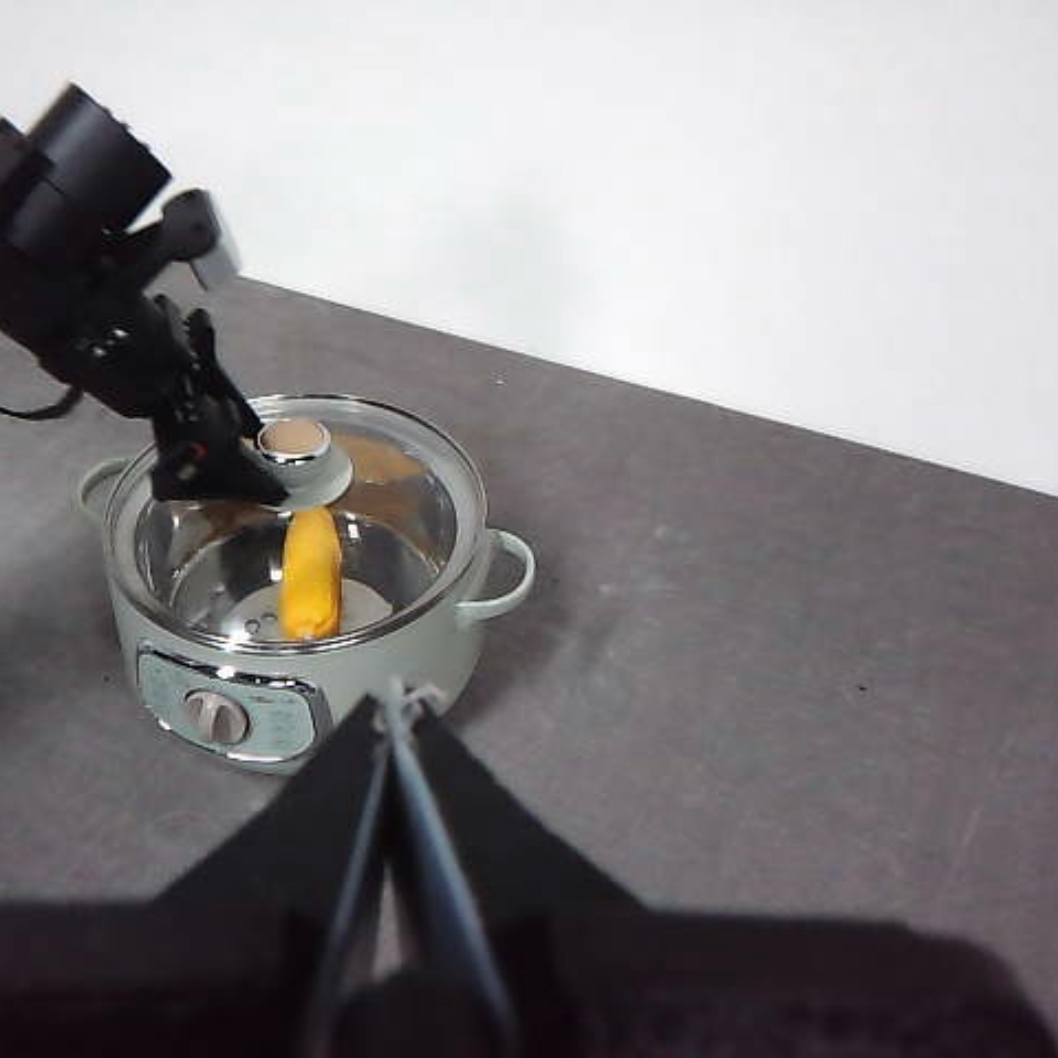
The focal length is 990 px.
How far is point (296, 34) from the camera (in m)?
0.90
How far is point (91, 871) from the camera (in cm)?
59.0
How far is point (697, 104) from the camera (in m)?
0.79
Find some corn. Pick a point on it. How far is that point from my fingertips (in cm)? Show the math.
Where the fingertips would meet: at (400, 717), depth ≈ 13.4 cm
Corn: at (314, 574), depth ≈ 63.9 cm
Forward = object depth - fingertip depth = 63.9 - 13.4 = 50.5 cm
Right of the fingertips ≈ -5.6 cm
Down from the fingertips ≈ 0.5 cm
Straight-line distance = √(forward² + right² + down²) = √(50.5² + (-5.6)² + 0.5²) = 50.8 cm
